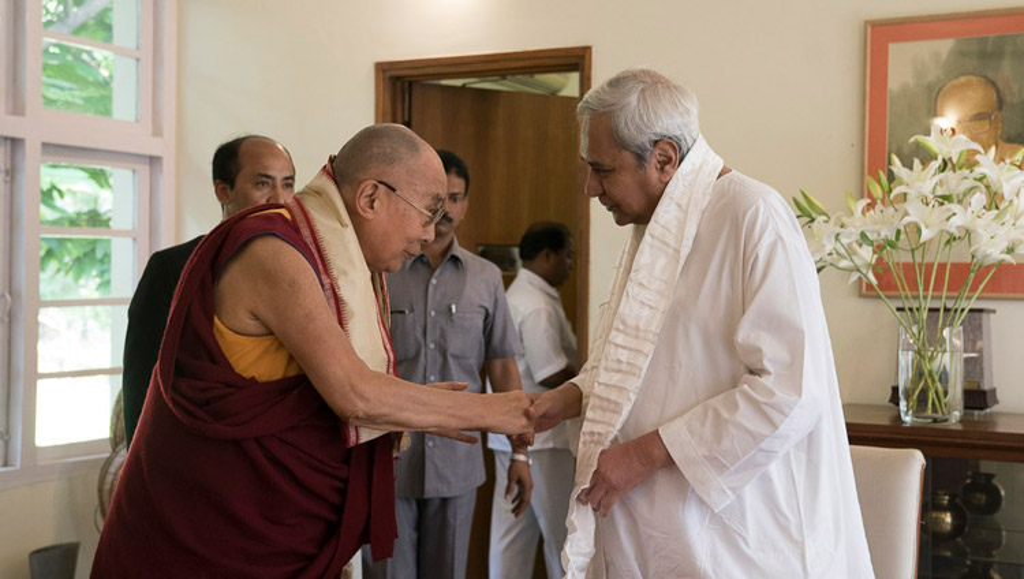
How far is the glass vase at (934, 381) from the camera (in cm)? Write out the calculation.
Opposite edges: (946, 327), (945, 424)
Actual size: about 26.4 cm
Apparent size = sqrt((946 - 945)^2 + (424 - 327)^2) = 97 px
Focal length: about 1000 px
Depth = focal length * actual size / apparent size = 1000 * 26.4 / 97 = 272.2 cm
